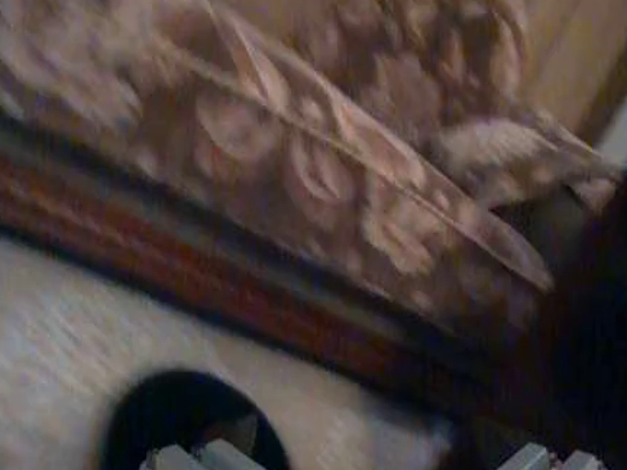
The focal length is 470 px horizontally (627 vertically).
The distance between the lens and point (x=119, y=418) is 19 inches.
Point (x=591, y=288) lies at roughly 27 inches from the camera.
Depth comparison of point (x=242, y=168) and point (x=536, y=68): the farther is point (x=536, y=68).
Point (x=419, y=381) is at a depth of 48 inches.
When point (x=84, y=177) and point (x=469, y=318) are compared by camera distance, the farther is point (x=469, y=318).
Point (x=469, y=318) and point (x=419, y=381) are 9 inches apart.
